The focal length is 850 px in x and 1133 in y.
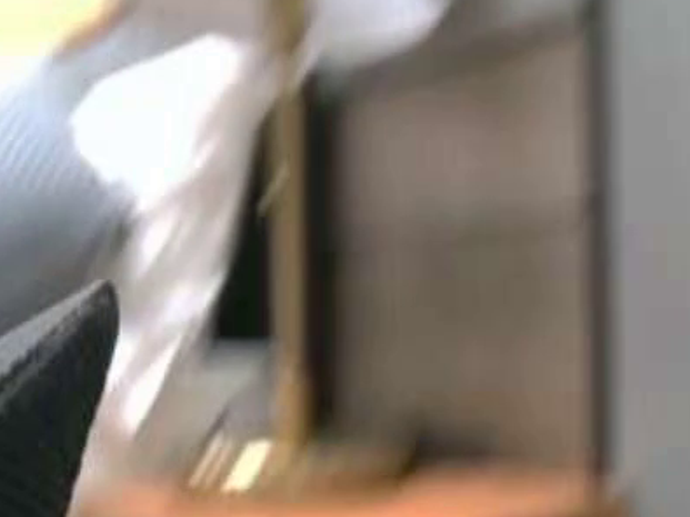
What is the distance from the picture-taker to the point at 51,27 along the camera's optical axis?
1541 mm

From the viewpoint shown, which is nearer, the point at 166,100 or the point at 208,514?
the point at 208,514

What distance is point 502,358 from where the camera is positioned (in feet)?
2.652

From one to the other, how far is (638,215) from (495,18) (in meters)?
0.211

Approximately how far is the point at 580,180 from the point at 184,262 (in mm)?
425

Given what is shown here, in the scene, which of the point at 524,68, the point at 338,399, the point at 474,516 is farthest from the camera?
the point at 338,399

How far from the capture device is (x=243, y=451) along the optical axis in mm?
722

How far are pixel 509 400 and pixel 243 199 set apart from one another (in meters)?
0.368

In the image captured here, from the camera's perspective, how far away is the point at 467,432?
33.31 inches

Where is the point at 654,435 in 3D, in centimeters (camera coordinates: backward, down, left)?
(-68.3, 11.0, -25.6)

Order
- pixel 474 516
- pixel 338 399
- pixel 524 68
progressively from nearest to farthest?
pixel 474 516, pixel 524 68, pixel 338 399

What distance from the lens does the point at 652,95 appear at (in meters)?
0.684

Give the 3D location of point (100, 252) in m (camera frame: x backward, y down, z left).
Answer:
(-0.845, -0.004, 0.233)

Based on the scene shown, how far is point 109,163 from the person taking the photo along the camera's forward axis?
90.1 centimetres

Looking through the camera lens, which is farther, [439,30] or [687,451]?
[439,30]

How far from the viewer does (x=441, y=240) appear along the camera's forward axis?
0.868 metres

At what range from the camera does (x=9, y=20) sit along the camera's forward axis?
166.0 cm

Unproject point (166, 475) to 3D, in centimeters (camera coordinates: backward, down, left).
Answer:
(-82.2, 15.5, 16.7)

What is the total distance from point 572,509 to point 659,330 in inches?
5.48

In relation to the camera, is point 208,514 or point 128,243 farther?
point 128,243

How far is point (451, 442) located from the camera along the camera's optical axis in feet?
2.829

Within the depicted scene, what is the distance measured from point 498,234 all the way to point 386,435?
230 mm

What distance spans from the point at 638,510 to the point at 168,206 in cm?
52.6
